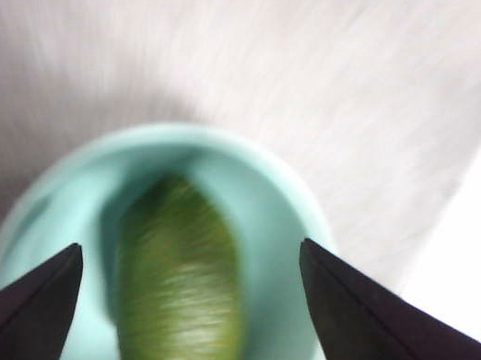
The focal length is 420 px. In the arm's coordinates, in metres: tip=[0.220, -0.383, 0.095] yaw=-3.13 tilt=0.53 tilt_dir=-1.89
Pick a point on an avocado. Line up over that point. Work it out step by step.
Avocado: at (179, 289)
Spot straight below the gripper: (181, 245)
Error right in the picture ≈ -0.001 m
Error up in the picture ≈ -0.015 m
Picture right, in the arm's axes = (cos(yaw), sin(yaw)) = (cos(-3.13), sin(-3.13)) = (-1.000, -0.012)
Picture up, in the arm's axes = (-sin(yaw), cos(yaw)) = (0.012, -1.000)
Move = error right × picture right + error up × picture up = -0.001 × (-1.000, -0.012) + (-0.015) × (0.012, -1.000) = (0.001, 0.015) m
Target = tip + move = (0.220, -0.383) + (0.001, 0.015) = (0.221, -0.368) m
Length of the move = √(0.001² + 0.015²) = 0.015 m
Lined up before moving (within 0.02 m)? 0.015 < 0.02, so yes
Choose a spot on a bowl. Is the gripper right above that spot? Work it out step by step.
Bowl: at (168, 133)
Spot straight below the gripper: (181, 245)
Error right in the picture ≈ -0.006 m
Error up in the picture ≈ 0.039 m
Picture right, in the arm's axes = (cos(yaw), sin(yaw)) = (cos(-3.13), sin(-3.13)) = (-1.000, -0.012)
Picture up, in the arm's axes = (-sin(yaw), cos(yaw)) = (0.012, -1.000)
Move = error right × picture right + error up × picture up = -0.006 × (-1.000, -0.012) + 0.039 × (0.012, -1.000) = (0.006, -0.039) m
Target = tip + move = (0.220, -0.383) + (0.006, -0.039) = (0.226, -0.422) m
Length of the move = √(0.006² + (-0.039)²) = 0.039 m
Lined up (within 0.02 m)? 0.039 ≥ 0.02, so no
